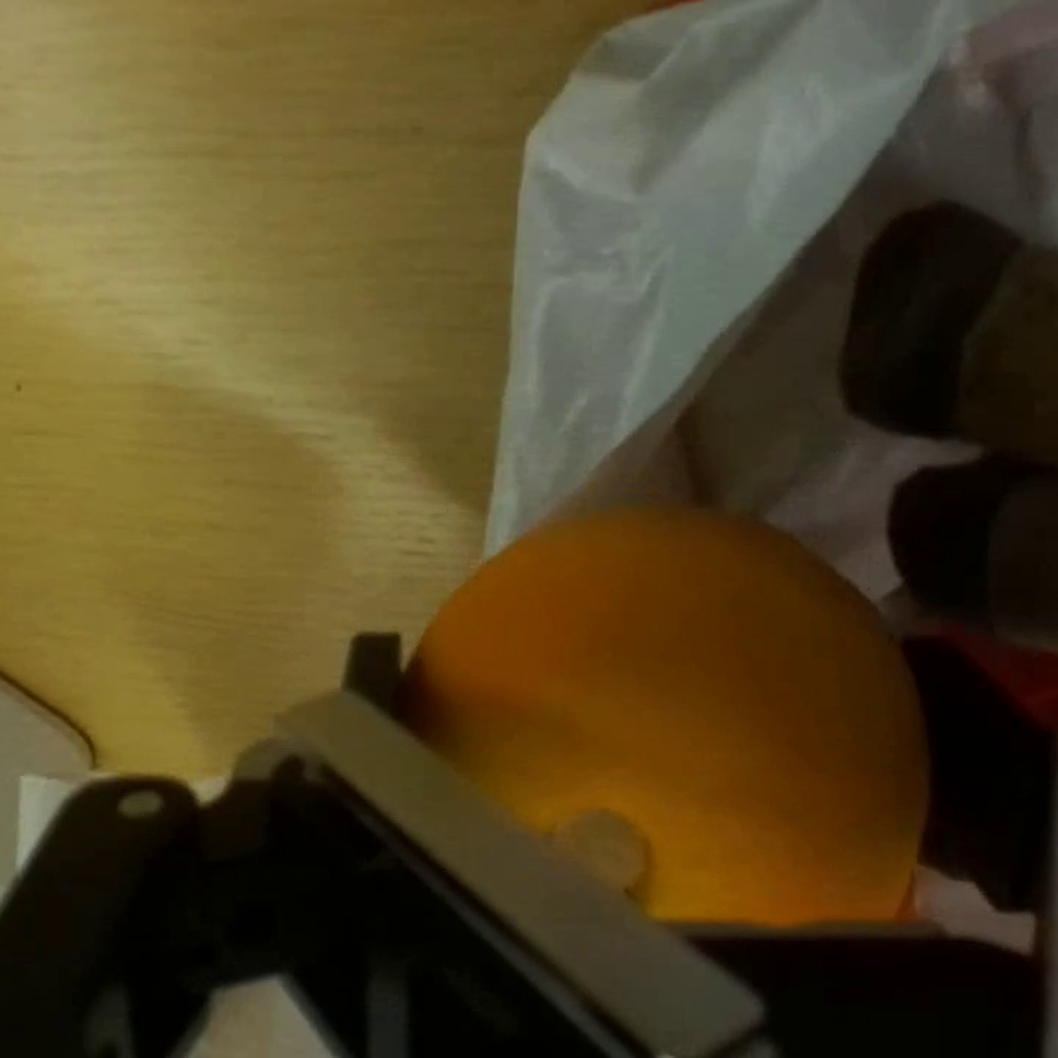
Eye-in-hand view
Tell me the actual length of the orange toy at (x=659, y=678). Use a full sentence. Answer: The longest measurement of the orange toy at (x=659, y=678) is around 0.064 m.
Please report the distance between the lens and the orange toy at (x=659, y=678). Use a full sentence. Answer: The orange toy at (x=659, y=678) is at a depth of 0.127 m.
